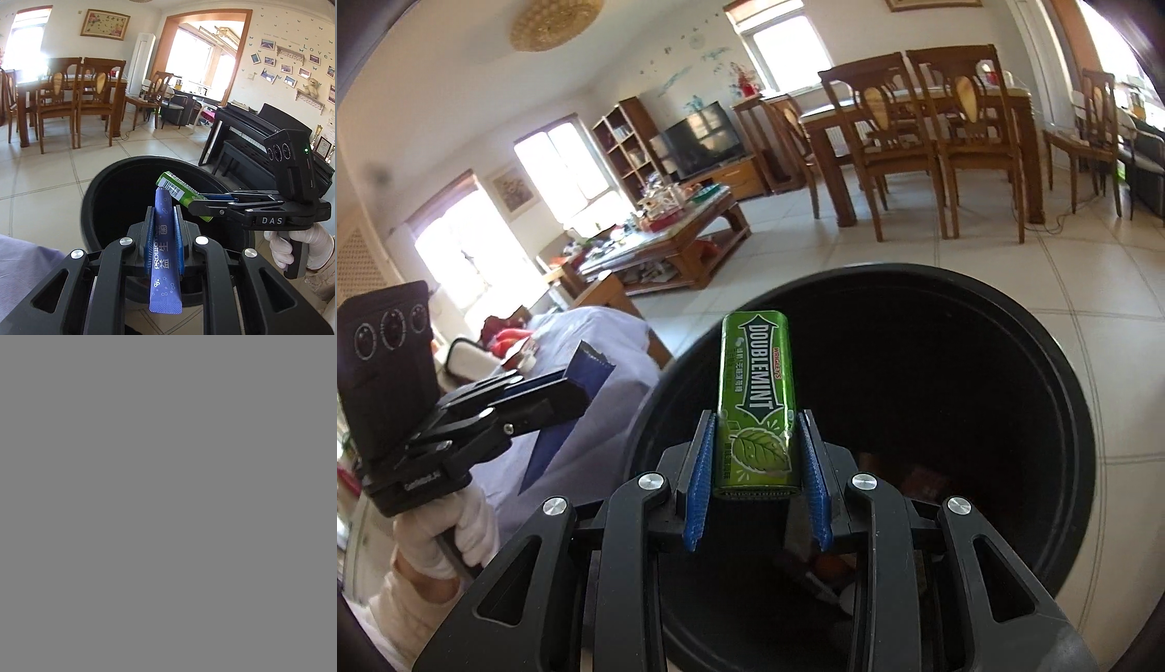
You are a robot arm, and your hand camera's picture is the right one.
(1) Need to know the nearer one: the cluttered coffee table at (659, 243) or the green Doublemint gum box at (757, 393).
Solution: The green Doublemint gum box.
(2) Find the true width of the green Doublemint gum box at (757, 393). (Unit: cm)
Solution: 2.9 cm.
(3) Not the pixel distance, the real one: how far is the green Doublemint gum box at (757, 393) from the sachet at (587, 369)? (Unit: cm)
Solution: 10.8 cm.
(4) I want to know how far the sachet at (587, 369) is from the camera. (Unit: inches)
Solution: 6.6 in.
